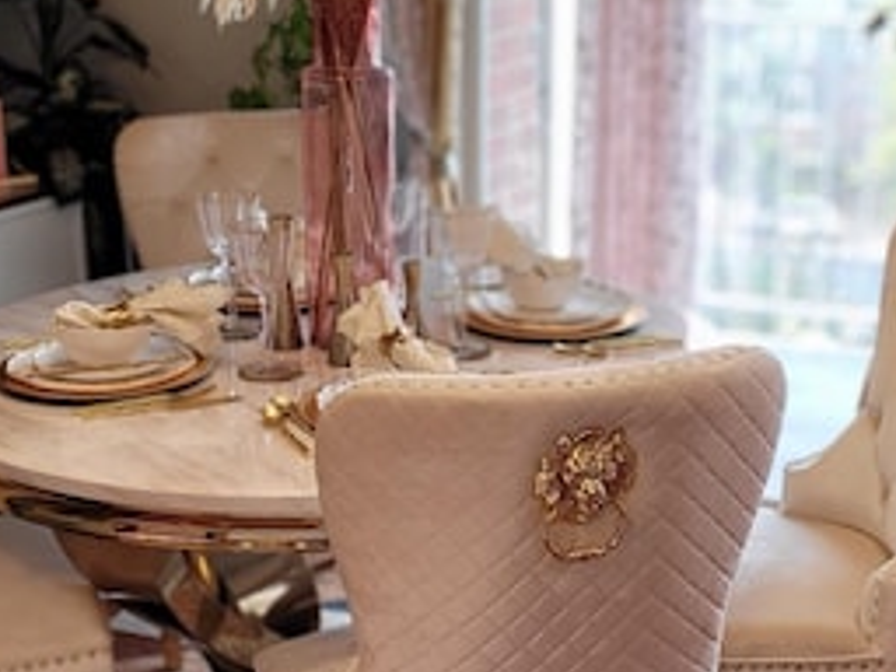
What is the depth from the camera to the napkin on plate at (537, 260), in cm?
275.0
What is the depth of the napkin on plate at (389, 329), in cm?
232.0
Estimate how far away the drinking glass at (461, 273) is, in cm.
263.9
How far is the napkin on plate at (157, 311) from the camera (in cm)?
247.1
